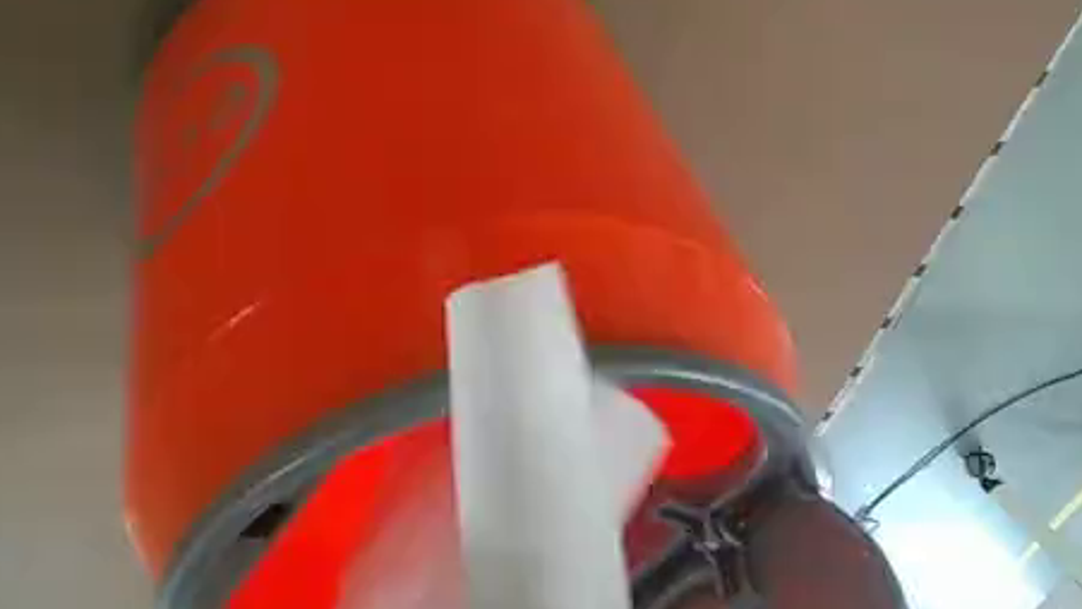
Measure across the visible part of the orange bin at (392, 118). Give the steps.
True span ≈ 15.4 cm
Edges: (128, 430), (660, 128)
Span in the image = √((660 − 128)² + (430 − 128)²) = 612 px
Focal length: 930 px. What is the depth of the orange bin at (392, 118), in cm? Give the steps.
Depth = focal length × true span / span in the image = 930 × 15.4 / 612 = 23.4 cm
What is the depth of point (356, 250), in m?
0.187
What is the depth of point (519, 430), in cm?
14.4
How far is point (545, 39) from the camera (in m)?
0.259
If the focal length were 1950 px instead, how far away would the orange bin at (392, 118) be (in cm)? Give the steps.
Depth = focal length × true span / span in the image = 1950 × 15.4 / 612 = 49.1 cm
